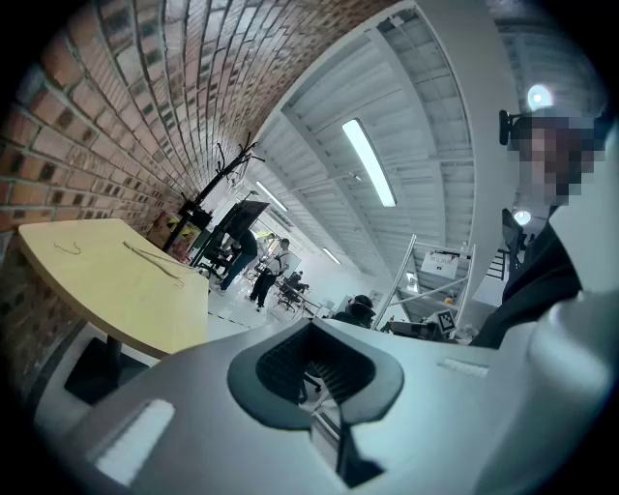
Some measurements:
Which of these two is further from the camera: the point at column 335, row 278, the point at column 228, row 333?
the point at column 335, row 278
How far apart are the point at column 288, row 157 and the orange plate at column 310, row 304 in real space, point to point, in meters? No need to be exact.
not found
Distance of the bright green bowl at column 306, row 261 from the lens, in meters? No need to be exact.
bright green bowl not found
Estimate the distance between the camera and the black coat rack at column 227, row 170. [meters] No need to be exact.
1.0 meters
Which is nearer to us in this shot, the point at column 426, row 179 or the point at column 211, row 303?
the point at column 426, row 179
